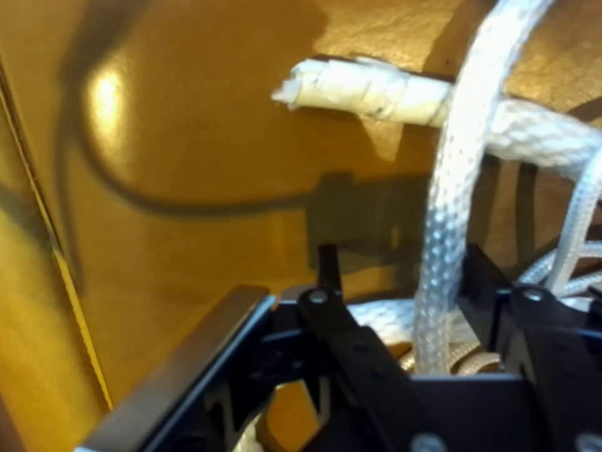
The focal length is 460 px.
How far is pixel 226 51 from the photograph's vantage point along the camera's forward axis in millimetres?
153

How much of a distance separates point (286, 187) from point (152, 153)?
0.051 meters

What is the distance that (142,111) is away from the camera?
165 mm

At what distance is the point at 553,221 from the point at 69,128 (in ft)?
0.588

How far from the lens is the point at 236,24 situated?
14.9 cm

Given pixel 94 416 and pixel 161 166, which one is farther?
pixel 94 416

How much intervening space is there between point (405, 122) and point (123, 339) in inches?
5.89

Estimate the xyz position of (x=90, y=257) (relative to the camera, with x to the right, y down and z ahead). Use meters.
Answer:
(-0.085, 0.013, 0.190)

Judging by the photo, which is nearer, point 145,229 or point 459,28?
point 459,28

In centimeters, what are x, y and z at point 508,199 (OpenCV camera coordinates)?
(7.5, -0.9, 16.2)

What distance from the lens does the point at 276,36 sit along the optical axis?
149 millimetres

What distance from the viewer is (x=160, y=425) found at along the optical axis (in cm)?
8.1

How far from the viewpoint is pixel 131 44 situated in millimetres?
156

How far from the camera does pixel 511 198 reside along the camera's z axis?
0.532 ft

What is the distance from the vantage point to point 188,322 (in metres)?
0.197

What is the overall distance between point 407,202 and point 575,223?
0.054 meters

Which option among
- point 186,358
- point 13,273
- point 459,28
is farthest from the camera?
point 13,273
